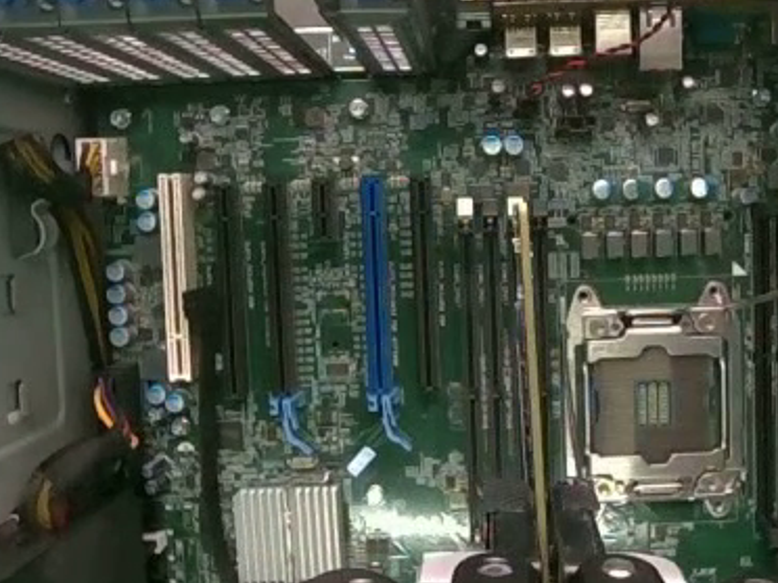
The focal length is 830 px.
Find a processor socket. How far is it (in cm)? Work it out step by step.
Location: (655, 370)
Endpoints: (652, 307), (657, 497)
Apparent size = √((657 − 652)² + (497 − 307)²) = 190 px
Real size ≈ 8.2 cm
Distance from the camera = focal length × real size ÷ apparent size = 830 × 8.2 ÷ 190 = 35.8 cm
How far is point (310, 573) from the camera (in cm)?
34.7
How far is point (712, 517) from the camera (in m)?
0.359
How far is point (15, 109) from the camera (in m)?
0.300
